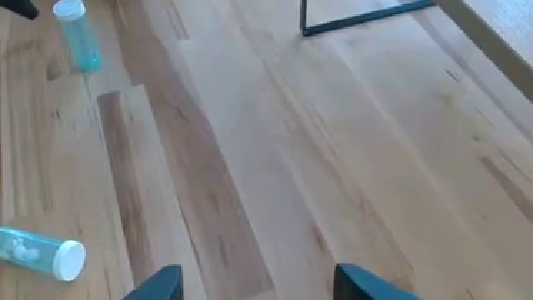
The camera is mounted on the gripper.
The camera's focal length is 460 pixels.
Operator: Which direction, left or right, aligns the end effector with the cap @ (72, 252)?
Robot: left
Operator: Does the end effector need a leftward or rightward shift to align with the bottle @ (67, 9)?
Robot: left
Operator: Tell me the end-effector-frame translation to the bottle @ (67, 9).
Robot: left by 14.7 cm / up by 7.3 cm / forward by 34.0 cm
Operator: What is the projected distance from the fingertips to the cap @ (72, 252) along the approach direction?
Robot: around 17.9 cm
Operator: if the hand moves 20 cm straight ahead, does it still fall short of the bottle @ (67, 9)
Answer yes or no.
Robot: yes
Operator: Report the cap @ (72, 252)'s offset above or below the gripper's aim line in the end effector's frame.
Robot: down by 8.2 cm
